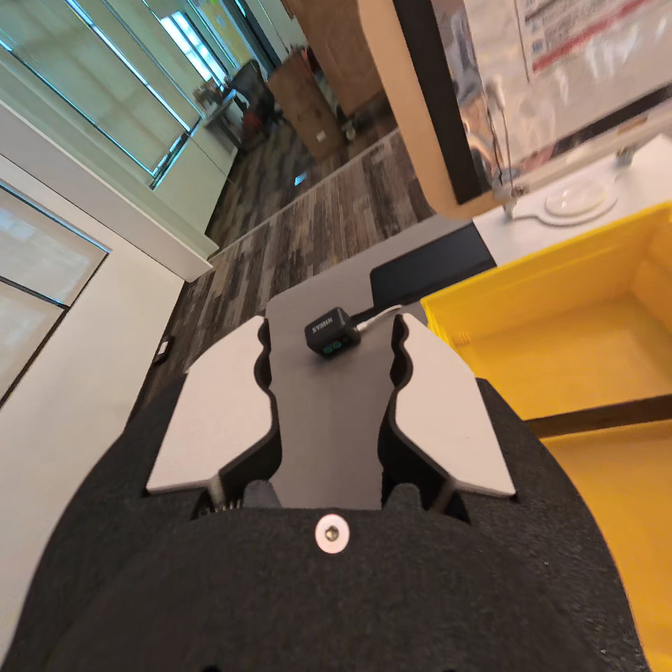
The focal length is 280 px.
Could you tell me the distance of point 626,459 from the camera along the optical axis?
244 millimetres

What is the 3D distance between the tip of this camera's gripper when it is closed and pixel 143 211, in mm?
3257

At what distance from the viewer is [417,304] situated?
0.448 metres

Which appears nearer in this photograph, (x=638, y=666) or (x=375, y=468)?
(x=638, y=666)

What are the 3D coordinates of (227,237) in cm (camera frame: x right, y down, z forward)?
(-130.8, -119.0, 340.5)

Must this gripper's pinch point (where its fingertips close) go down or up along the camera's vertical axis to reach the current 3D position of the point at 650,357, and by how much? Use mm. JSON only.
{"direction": "down", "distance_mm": 29}

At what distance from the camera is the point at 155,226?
2725mm

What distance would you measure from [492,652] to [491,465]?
33 mm

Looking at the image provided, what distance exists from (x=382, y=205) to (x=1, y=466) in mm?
2853

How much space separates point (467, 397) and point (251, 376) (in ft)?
0.217

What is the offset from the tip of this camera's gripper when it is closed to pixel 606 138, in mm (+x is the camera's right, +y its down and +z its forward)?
(238, -165, 103)

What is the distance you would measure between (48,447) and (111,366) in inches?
26.78

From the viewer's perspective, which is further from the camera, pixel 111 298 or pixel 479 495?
pixel 111 298

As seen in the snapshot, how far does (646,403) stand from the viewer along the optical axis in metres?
0.204

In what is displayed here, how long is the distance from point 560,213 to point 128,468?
1.660ft

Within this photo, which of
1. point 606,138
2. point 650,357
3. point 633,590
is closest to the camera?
point 633,590

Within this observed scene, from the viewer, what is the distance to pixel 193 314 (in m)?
2.790

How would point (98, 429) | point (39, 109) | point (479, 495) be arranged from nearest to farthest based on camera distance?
point (479, 495) → point (98, 429) → point (39, 109)

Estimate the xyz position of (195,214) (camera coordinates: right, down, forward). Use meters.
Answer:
(-1.863, -1.608, 3.738)

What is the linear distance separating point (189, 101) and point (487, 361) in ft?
20.755

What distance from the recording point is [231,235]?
337.7cm

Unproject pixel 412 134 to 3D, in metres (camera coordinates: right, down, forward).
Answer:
(0.075, -0.196, 0.273)

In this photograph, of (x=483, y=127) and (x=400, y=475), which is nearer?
(x=400, y=475)

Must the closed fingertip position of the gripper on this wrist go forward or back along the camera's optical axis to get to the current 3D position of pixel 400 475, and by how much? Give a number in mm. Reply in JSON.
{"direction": "back", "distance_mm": 72}

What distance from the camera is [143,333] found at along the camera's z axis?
2659 millimetres

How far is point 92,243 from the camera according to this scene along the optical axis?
2.594m

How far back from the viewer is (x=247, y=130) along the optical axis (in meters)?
4.914
